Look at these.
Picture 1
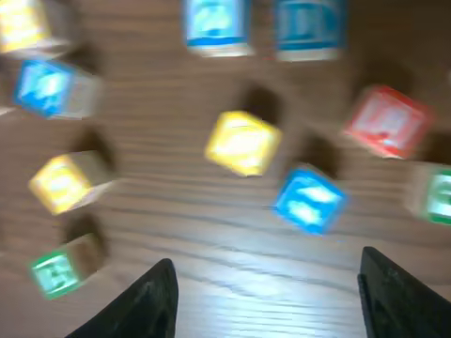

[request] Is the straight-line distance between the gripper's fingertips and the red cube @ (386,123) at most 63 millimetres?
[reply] Nope
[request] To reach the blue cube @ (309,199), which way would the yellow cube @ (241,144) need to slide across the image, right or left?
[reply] Right
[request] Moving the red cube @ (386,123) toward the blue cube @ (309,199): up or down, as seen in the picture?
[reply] Down
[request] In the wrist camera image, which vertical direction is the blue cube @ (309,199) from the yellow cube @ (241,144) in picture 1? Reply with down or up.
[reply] Down
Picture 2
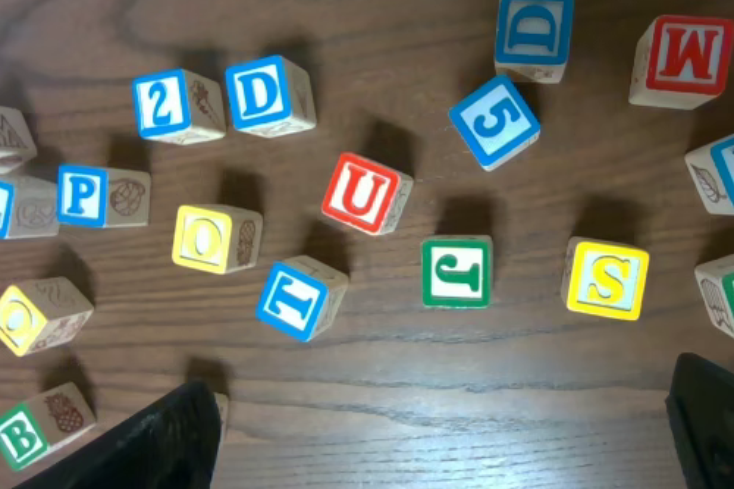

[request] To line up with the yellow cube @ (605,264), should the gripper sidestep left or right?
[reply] Right
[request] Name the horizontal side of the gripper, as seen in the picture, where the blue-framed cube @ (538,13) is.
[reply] Right
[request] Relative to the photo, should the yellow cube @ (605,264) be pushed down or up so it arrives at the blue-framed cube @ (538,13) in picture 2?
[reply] Up
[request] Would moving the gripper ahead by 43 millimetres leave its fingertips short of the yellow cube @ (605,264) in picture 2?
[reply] Yep
